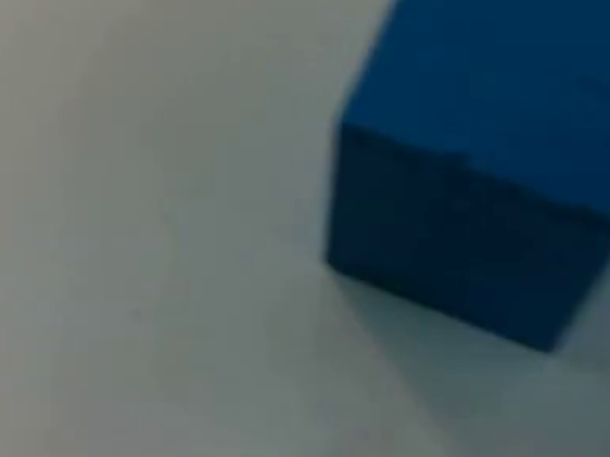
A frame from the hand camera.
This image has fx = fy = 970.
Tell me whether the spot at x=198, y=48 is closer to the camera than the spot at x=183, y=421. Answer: no
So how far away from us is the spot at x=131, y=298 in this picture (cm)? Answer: 18.9 centimetres
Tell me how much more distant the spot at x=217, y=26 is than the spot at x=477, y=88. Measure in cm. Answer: 6.6 centimetres
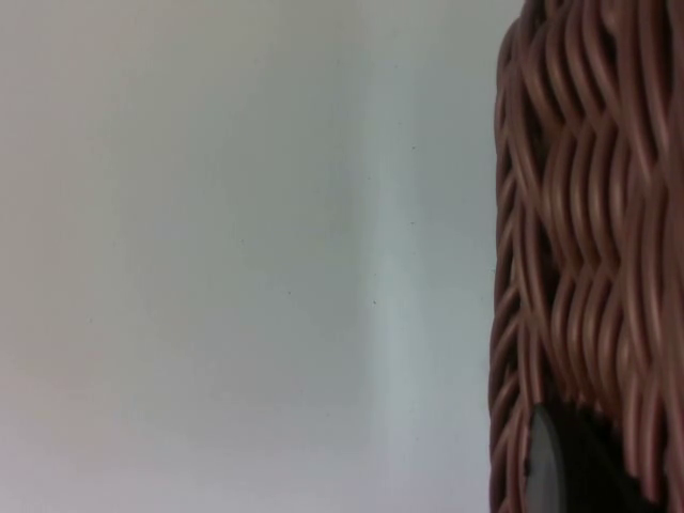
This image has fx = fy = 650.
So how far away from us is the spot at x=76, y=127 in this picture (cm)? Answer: 33.7 centimetres
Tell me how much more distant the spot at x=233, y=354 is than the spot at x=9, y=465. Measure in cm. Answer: 4.9 centimetres
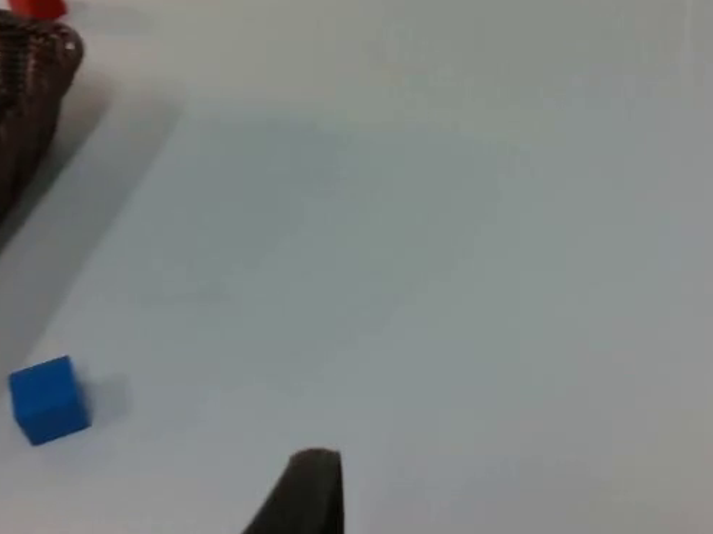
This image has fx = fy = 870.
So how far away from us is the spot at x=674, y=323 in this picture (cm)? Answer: 47.2 centimetres
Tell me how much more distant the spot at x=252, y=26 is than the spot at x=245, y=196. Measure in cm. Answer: 11.8 centimetres
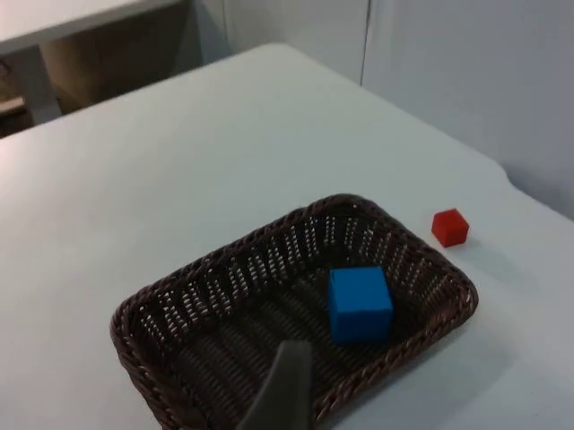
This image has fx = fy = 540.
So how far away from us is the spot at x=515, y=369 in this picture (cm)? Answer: 51.2 centimetres
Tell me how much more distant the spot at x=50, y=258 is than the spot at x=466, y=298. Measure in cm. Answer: 11.6 centimetres
